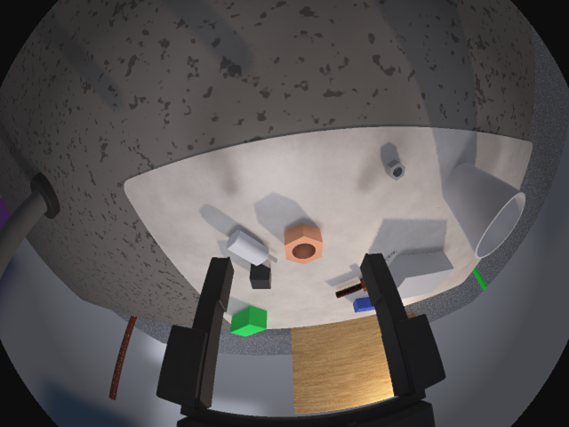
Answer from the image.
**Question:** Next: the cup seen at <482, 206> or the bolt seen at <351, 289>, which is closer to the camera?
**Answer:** the cup

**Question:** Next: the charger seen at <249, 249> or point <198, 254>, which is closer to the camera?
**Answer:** the charger seen at <249, 249>

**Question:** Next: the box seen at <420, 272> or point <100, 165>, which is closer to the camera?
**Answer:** point <100, 165>

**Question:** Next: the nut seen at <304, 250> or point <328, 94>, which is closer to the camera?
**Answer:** point <328, 94>

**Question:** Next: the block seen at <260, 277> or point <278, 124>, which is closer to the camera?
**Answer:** point <278, 124>

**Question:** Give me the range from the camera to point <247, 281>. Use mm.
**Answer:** 266 mm

